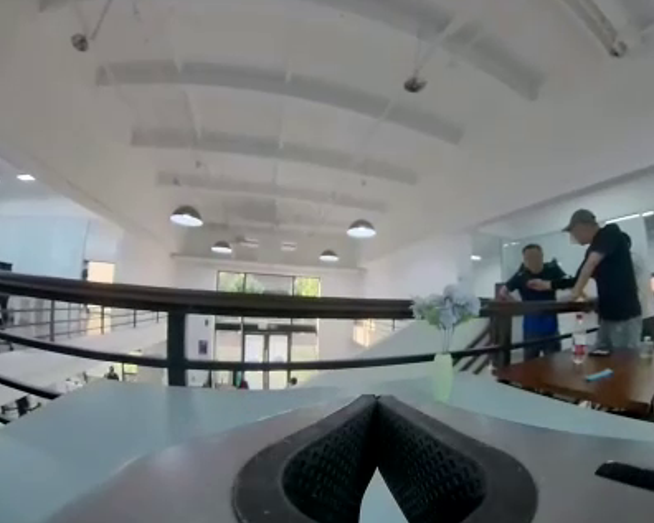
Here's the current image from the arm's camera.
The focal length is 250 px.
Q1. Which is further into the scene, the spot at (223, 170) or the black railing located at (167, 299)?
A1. The spot at (223, 170)

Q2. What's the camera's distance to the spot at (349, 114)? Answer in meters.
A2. 3.247 meters

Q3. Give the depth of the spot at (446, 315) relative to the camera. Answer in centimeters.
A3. 50.5 centimeters

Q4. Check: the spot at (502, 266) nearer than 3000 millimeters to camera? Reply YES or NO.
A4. NO

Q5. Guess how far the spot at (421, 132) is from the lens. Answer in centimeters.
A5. 329.9 centimeters

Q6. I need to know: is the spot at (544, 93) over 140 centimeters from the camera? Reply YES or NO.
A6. YES

